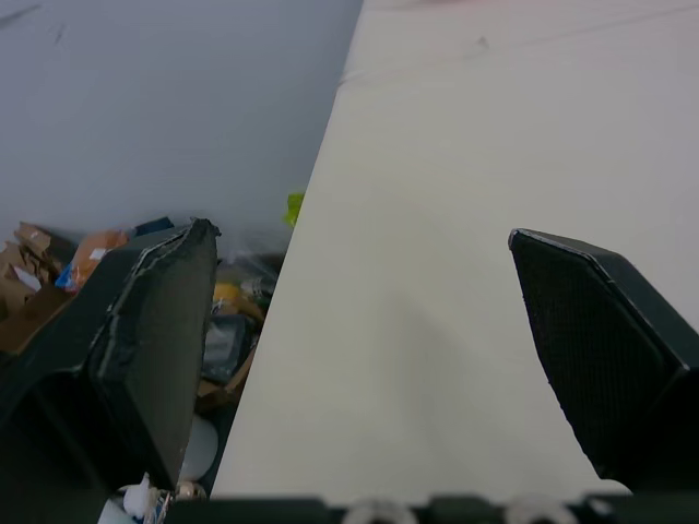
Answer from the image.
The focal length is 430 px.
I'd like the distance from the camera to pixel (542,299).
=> Depth: 3.5 inches.
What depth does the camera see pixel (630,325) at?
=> Around 2.4 inches.
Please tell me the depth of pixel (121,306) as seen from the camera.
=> 2.4 inches, roughly.
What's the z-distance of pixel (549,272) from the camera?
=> About 3.3 inches from the camera.
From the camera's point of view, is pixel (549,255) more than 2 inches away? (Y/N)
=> Y
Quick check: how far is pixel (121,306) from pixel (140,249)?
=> approx 0.6 inches
